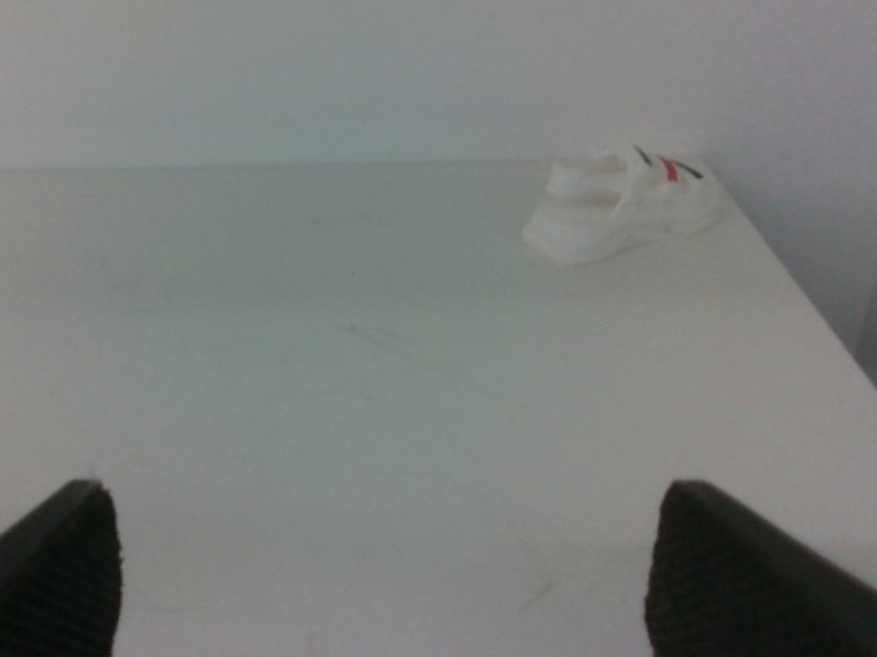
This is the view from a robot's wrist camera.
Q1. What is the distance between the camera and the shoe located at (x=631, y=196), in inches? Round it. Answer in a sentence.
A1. The range from the camera to the shoe located at (x=631, y=196) is 19 inches.

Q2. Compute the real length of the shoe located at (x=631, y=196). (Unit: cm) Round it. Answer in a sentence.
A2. The longest side of the shoe located at (x=631, y=196) is approximately 11 centimetres.

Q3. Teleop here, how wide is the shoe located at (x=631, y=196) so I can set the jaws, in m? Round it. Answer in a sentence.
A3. The shoe located at (x=631, y=196) has a width of 0.06 metres.

